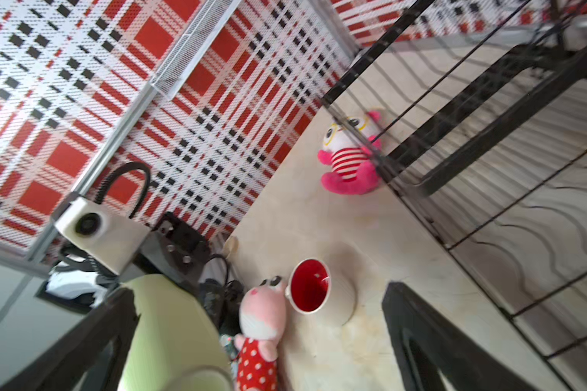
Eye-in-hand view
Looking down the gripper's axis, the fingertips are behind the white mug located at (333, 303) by twenty-one centimetres.
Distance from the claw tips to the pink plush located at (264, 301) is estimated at forty-four centimetres.
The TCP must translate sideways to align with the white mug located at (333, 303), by twelve centimetres right.
